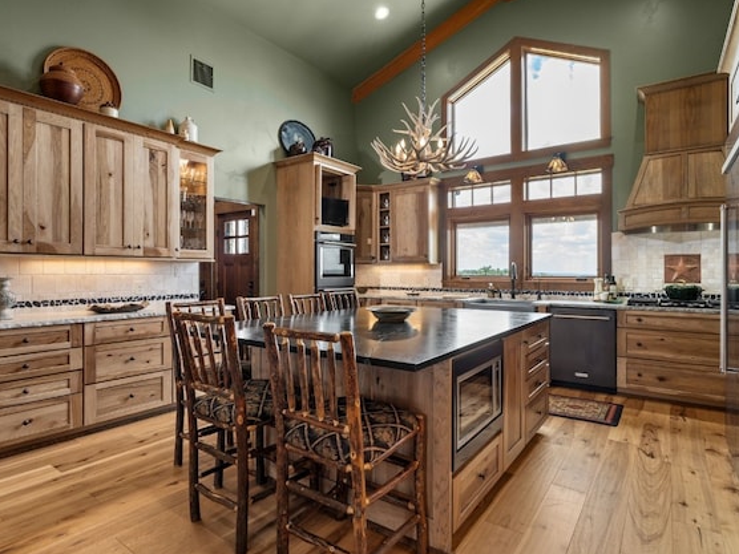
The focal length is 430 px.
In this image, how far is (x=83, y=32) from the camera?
349 cm

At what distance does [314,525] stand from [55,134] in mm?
3143

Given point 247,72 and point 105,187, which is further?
point 247,72

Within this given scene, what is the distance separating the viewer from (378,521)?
197 cm

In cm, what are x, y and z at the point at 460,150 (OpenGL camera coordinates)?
(66, 92, -316)

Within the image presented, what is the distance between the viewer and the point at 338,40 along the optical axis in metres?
5.44

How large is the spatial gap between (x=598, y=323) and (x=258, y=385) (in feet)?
11.0

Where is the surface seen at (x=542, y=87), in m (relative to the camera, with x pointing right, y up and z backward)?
(2.07, 2.27, -5.17)

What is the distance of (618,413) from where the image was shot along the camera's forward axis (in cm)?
359

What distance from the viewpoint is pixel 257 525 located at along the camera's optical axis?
203 centimetres

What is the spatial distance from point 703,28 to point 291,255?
4728mm

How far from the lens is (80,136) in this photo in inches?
125

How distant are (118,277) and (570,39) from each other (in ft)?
17.6

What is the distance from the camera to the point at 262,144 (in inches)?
199

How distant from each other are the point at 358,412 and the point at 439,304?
389 cm

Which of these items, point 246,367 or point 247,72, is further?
point 247,72

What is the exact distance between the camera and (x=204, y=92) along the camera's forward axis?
4.41 meters

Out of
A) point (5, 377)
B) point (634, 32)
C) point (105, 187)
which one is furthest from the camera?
point (634, 32)

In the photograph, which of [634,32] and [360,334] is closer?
[360,334]

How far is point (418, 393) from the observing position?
6.13 feet

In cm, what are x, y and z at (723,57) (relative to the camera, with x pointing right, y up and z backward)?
(305, 189, -376)

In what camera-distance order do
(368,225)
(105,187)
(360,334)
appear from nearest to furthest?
1. (360,334)
2. (105,187)
3. (368,225)

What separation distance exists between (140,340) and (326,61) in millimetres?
4308
